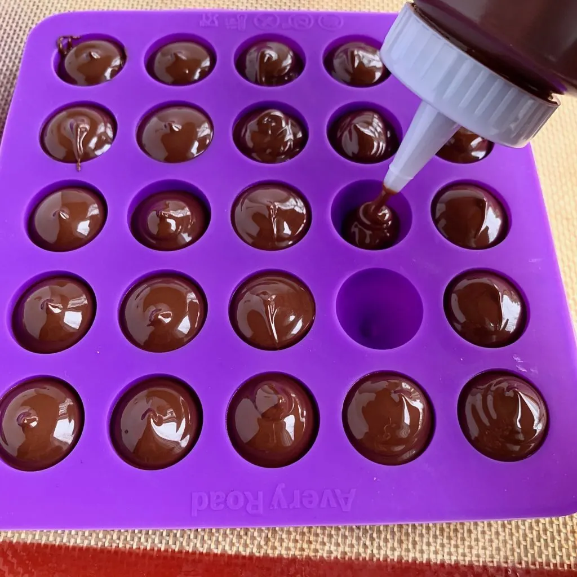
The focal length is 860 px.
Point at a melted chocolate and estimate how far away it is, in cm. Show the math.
Location: (271, 420)
Edge pixels: (270, 373), (273, 466)
Apparent span = √((273 − 270)² + (466 − 373)²) = 93 px
Actual span ≈ 2.6 cm
Distance = focal length × actual span ÷ apparent span = 860 × 2.6 ÷ 93 = 24.0 cm
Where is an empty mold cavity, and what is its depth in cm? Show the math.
Location: (379, 309)
Edge pixels: (338, 291), (419, 326)
Apparent span = √((419 − 338)² + (326 − 291)²) = 88 px
Actual span ≈ 2.7 cm
Distance = focal length × actual span ÷ apparent span = 860 × 2.7 ÷ 88 = 26.4 cm
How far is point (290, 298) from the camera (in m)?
0.25
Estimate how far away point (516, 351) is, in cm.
24.5
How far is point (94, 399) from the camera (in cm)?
23.7
